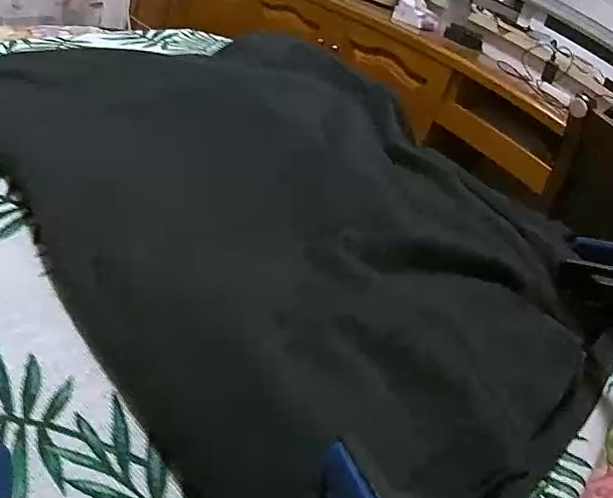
**Question:** Assess if the black garment at <266, 272> is at a larger distance from the camera than the spot at <358, 65>. (yes/no)
**Answer:** No.

**Question:** Looking at this photo, what's the depth of the spot at <432, 392>? Answer in centimeters. A rough figure will do.
**Answer:** 16 centimetres.

**Question:** distance from camera to the spot at <488, 472>? Answer in centimeters. A rough figure will do.
**Answer:** 15 centimetres.

**Question:** In terms of distance from the camera, by what margin does the spot at <0, 116> exceed the spot at <86, 308>? Answer in centimeters. A rough figure will do.
**Answer:** 7 centimetres.

**Question:** closer to camera: the spot at <269, 303> or the spot at <420, 20>?
**Answer:** The spot at <269, 303>.

**Question:** Distance between the black garment at <266, 272> and the spot at <488, 472> please
Answer in centimeters. A rough figure will do.
**Answer:** 10 centimetres.

**Question:** distance from the spot at <269, 303> to the spot at <358, 65>? Answer in centimeters. A rough figure will do.
**Answer:** 133 centimetres.

